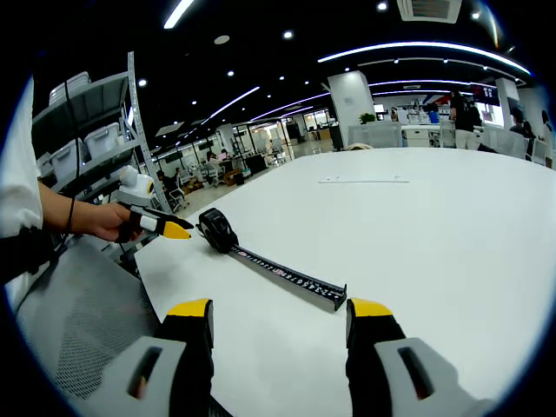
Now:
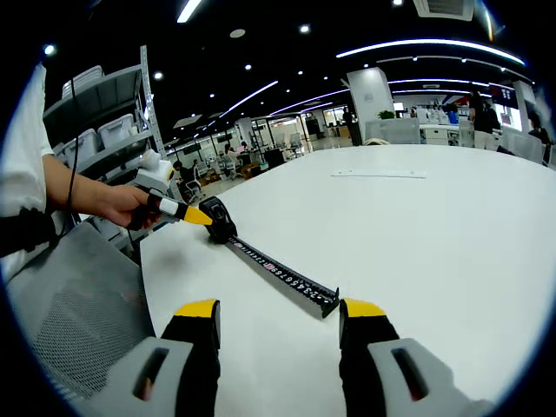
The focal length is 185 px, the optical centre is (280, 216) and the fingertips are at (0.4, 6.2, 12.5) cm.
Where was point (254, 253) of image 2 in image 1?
[260, 260]
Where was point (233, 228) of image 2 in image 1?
[234, 237]
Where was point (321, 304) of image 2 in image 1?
[332, 299]
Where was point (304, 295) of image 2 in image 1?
[316, 294]
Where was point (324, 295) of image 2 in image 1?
[334, 292]
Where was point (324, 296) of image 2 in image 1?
[334, 293]
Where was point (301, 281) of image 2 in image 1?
[310, 282]
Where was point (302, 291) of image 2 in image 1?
[314, 290]
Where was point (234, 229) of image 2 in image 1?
[236, 239]
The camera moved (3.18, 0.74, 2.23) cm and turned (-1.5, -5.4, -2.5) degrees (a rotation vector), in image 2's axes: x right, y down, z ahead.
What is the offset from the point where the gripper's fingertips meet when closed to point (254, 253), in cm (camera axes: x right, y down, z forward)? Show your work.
In image 1: (260, 260)
Lens distortion: small
With the camera's turn undone = (260, 260) rotated by (1.5, 5.4, 2.5) degrees = (276, 254)
Shift in x = 276 − 254 = 22 px
Pixels from centre = 276 − 280 = -4 px
Depth = (focal length × move right − pixels from centre × move ahead) / shift = (185 × 3.18 − (-4) × 2.23) / 22 = (588.3 − (-8.92)) / 22 = 597.22 / 22 = 27.1 cm
Right of the camera ≈ -4.0 cm
Down from the camera ≈ 5.6 cm
Offset = (right, down, depth) − fingertips = (-4.0, 5.6, 27.1) − (0.4, 6.2, 12.5) = (-4.4, -0.6, 14.6) cm
Would closing now pinch that exact spot? no
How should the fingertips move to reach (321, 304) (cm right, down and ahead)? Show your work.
In image 1: (332, 299)
Lens distortion: too large to triangulate
Depth by eye ≈ 15.3 cm
Right of the camera ≈ 3.7 cm
Down from the camera ≈ 8.1 cm
Offset = (right, down, depth) − fingertips = (3.7, 8.1, 15.3) − (0.4, 6.2, 12.5) = (3.3, 1.9, 2.8) cm
Would closing now pinch that exact spot? no
